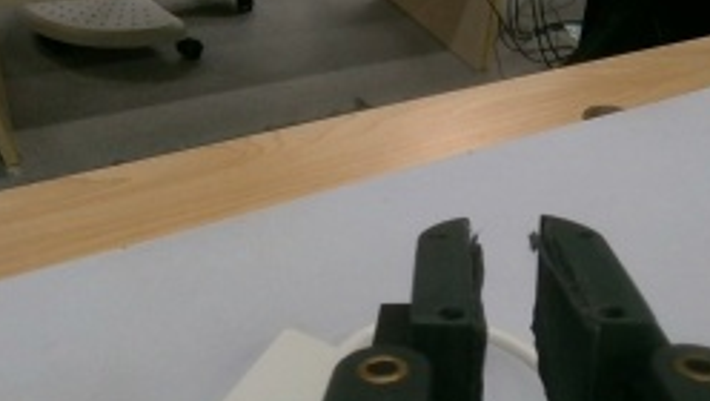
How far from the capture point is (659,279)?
0.300 m

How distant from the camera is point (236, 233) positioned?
1.066 feet

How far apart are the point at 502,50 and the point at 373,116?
143.9 centimetres

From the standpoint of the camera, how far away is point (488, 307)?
0.940 feet

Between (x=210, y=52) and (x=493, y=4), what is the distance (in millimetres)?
796

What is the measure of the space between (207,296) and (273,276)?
0.031m

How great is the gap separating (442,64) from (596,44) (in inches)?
20.50

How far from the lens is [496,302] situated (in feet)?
0.950

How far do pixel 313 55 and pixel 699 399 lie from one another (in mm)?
1828

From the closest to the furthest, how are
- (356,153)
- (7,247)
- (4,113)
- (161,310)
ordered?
1. (161,310)
2. (7,247)
3. (356,153)
4. (4,113)

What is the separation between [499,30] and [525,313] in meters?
1.564

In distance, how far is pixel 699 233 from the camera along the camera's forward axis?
0.328 meters

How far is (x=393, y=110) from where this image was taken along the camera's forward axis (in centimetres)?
45.9

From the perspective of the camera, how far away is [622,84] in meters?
0.499

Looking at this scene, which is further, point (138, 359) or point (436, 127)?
point (436, 127)

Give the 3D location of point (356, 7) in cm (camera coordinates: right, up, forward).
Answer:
(1.3, 63.5, 210.3)

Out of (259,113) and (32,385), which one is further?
(259,113)

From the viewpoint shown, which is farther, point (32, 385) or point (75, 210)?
point (75, 210)

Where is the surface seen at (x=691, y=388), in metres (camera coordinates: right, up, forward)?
(0.036, -0.020, 0.062)

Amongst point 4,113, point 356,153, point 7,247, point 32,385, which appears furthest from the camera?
point 4,113

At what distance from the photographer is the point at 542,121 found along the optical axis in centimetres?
45.2

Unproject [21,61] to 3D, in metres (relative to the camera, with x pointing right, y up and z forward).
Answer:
(-0.852, 0.356, 1.760)

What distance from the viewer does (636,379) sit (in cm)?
7.2
